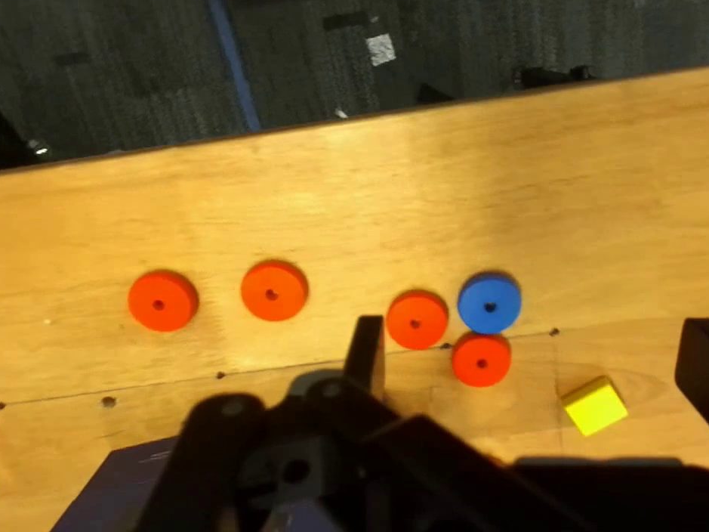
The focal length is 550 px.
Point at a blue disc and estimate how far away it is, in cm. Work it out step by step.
Pixel: (490, 298)
Opposite edges: (457, 303), (521, 303)
Size in pixels = 521 - 457 = 64 px
True size: about 3.8 cm
Distance = focal length * true size / size in pixels = 550 * 3.8 / 64 = 32.7 cm
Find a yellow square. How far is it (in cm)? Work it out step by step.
Pixel: (594, 406)
Opposite edges: (571, 419), (617, 394)
Size in pixels = sqrt((617 - 571)^2 + (419 - 394)^2) = 52 px
True size: about 3.3 cm
Distance = focal length * true size / size in pixels = 550 * 3.3 / 52 = 34.9 cm
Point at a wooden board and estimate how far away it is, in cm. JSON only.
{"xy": [695, 193], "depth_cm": 31.2}
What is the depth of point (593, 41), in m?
1.15
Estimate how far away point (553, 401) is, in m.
0.37
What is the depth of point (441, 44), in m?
1.14
